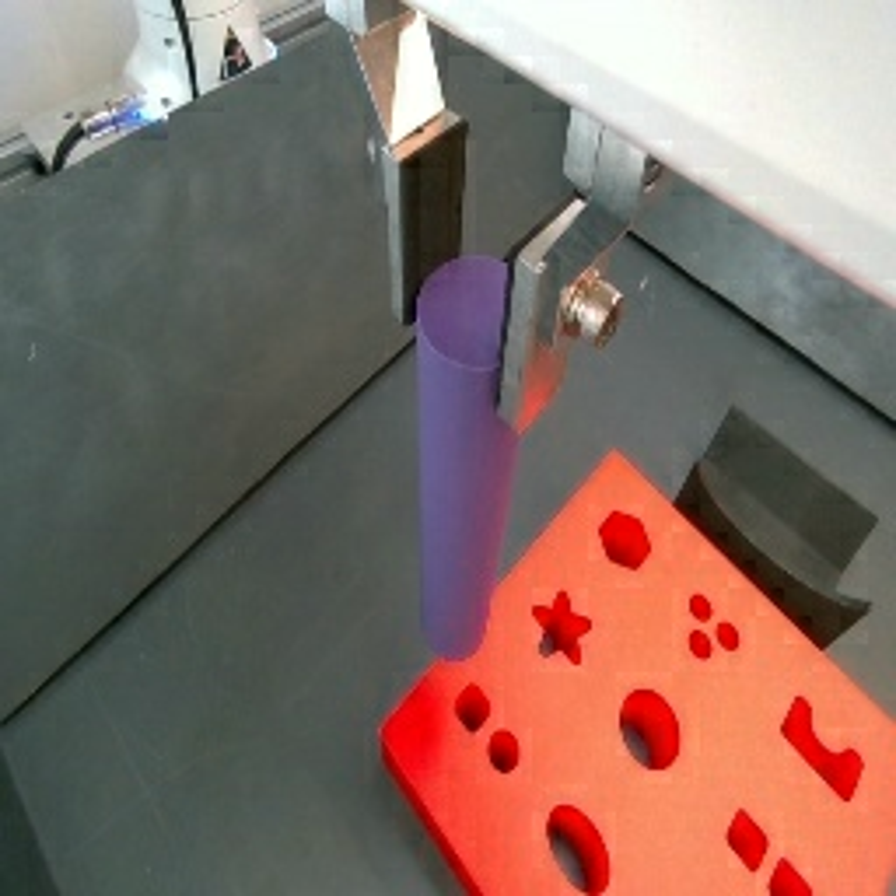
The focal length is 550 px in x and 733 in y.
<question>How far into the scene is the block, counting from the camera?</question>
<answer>323 mm.</answer>
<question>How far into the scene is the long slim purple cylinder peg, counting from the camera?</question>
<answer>173 mm.</answer>
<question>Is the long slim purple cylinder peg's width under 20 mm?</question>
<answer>No.</answer>
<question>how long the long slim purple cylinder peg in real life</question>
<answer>158 mm.</answer>
